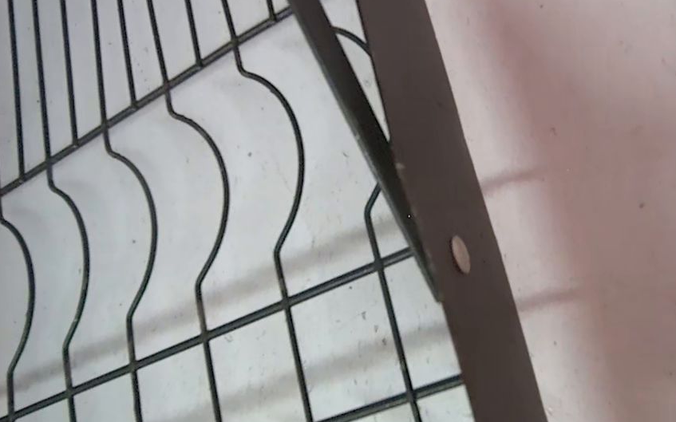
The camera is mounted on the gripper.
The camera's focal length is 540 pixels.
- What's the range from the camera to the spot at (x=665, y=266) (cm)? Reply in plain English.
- I'd say 14 centimeters.
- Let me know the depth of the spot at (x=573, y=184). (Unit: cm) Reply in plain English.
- Depth: 15 centimeters.
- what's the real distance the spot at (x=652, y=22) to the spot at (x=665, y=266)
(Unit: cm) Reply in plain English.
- Close to 7 centimeters.
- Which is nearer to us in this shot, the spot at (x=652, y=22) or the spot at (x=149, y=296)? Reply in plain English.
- The spot at (x=652, y=22) sits closer.
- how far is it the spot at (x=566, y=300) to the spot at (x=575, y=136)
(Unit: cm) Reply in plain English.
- 5 centimeters or so.
